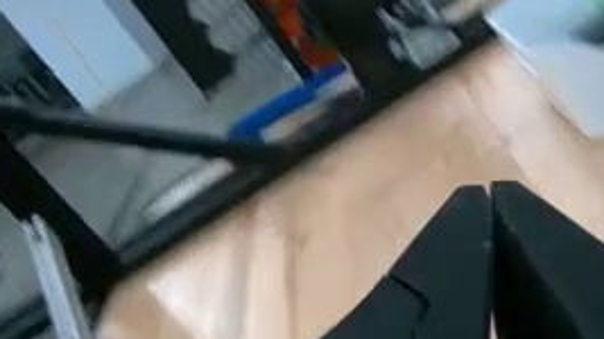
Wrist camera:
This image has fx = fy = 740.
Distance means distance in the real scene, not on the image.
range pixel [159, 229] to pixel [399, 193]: 32.4 centimeters
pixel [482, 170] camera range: 52.4 centimeters
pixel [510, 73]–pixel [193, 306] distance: 33.9 centimeters
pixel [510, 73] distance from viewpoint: 62.8 centimeters
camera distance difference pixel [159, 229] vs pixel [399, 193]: 23.0 centimeters
